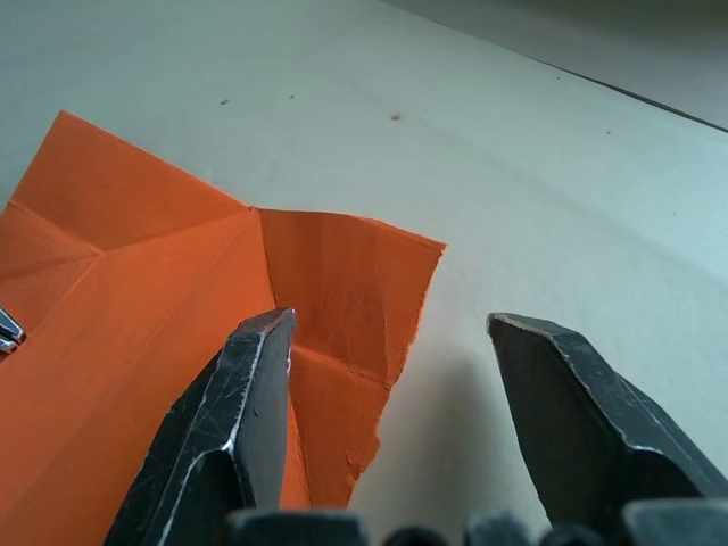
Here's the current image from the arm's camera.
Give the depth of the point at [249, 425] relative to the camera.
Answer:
6.6 cm
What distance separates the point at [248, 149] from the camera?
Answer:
16.7 cm
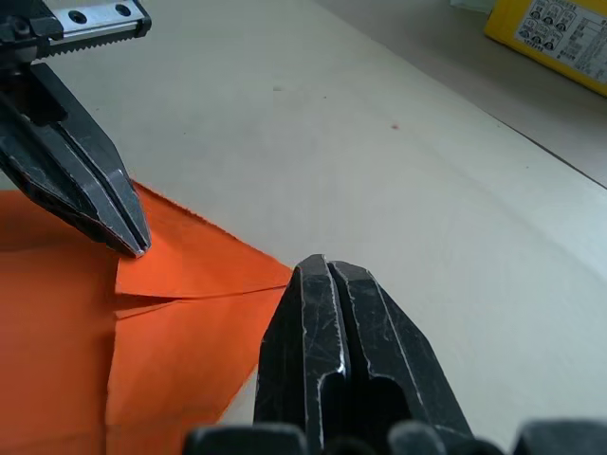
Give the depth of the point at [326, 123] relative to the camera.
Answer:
20.7 cm
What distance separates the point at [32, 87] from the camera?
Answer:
12.9 cm
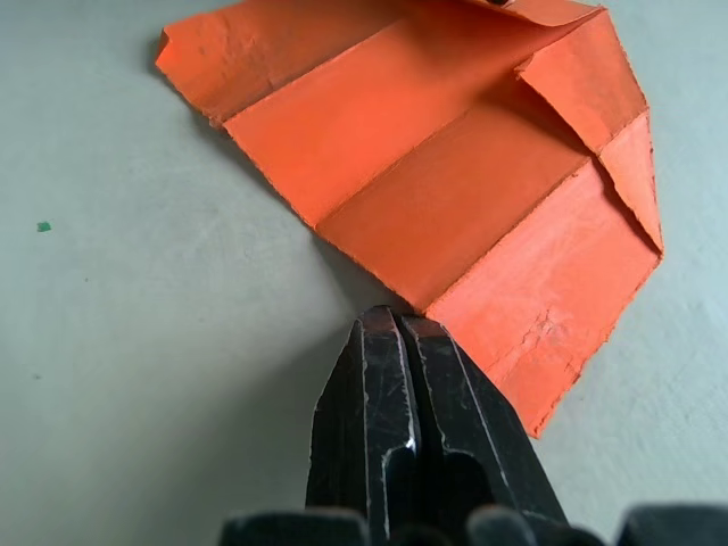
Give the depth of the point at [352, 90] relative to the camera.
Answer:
12.9 cm
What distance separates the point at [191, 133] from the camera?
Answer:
12.3 cm
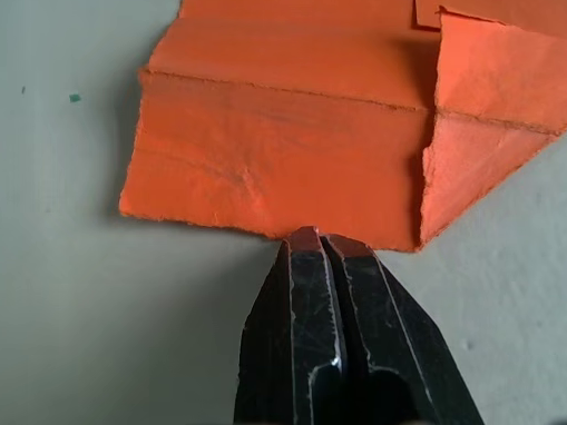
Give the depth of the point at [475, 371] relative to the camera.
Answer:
9.4 cm
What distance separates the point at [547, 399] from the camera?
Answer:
9.1 cm
